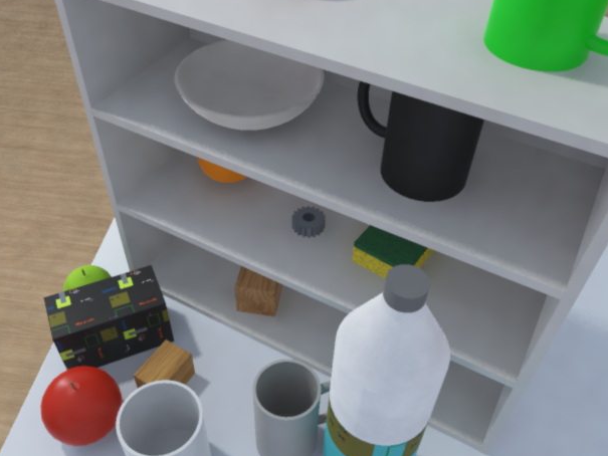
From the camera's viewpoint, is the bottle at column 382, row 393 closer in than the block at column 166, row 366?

Yes

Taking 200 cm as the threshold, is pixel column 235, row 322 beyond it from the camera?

No

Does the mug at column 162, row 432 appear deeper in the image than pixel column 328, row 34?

Yes

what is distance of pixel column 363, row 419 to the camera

47.4 cm

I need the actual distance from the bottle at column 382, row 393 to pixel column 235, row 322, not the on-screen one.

34.3 cm

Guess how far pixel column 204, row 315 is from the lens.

77.0 cm

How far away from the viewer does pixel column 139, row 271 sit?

71.8 cm

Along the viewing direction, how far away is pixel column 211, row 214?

69.7 cm

